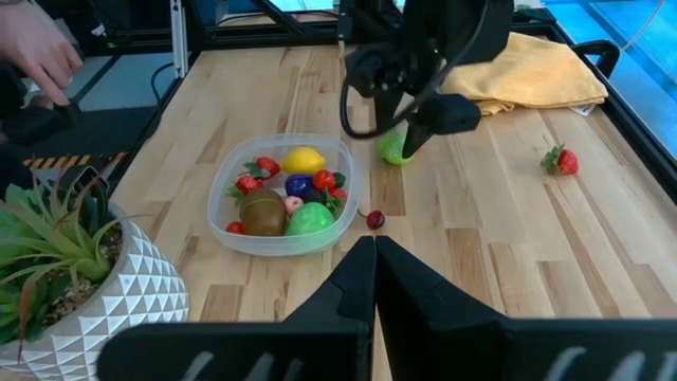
**If the right half of the photo were blacked out, could you still see the part of the yellow cloth at x=536, y=77?
1. no
2. yes**
1

**A vertical partition drawn in the image halfway between the green ball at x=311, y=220 and the strawberry at x=557, y=163 splits the picture in two. Which part holds the strawberry at x=557, y=163: left or right?
1. left
2. right**
2

**Scanning the picture left to right like English text, which would you reach first, the strawberry at x=557, y=163 or the green ball?
1. the strawberry
2. the green ball**
2

**Is the part of the yellow cloth at x=536, y=77 lost if only the right half of the frame is kept?
1. no
2. yes**
1

